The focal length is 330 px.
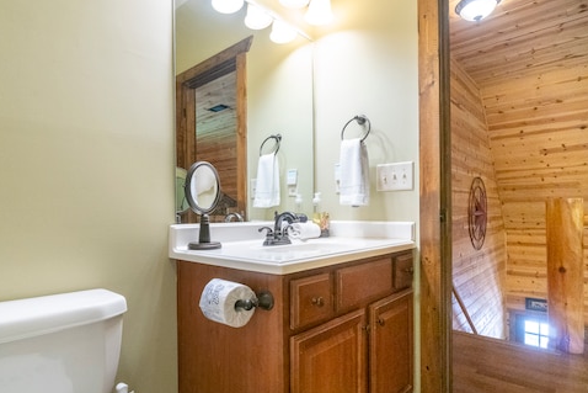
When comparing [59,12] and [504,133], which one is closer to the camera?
[59,12]

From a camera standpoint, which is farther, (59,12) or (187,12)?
(187,12)

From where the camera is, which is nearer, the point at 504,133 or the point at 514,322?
the point at 504,133

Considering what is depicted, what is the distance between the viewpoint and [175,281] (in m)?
1.23

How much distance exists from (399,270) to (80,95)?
138 centimetres

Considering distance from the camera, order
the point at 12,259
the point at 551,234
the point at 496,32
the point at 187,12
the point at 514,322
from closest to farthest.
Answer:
the point at 12,259, the point at 187,12, the point at 551,234, the point at 496,32, the point at 514,322

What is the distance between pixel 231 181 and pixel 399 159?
2.71 ft

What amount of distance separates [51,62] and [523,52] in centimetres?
357

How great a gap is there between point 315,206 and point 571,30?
2.57 meters

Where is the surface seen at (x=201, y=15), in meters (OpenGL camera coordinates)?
(-0.41, 0.78, -1.42)

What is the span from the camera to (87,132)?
3.39 feet

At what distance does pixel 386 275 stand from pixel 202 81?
45.1 inches

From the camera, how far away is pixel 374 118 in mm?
1735

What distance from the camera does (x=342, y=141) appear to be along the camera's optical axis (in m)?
1.82

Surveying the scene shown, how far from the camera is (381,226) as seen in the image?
1667mm

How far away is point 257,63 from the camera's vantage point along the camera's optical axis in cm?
176

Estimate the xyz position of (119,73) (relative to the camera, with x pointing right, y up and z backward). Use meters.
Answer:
(-0.62, 0.43, -1.13)

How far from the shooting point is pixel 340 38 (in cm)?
190

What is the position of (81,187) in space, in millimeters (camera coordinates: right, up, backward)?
(-690, 27, -1007)

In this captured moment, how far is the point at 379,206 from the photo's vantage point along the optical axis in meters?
1.71

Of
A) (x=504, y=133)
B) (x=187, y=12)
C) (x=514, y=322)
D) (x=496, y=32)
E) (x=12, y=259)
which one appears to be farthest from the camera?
(x=514, y=322)

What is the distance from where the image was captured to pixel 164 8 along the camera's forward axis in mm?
1276

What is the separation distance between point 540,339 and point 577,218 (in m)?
3.53
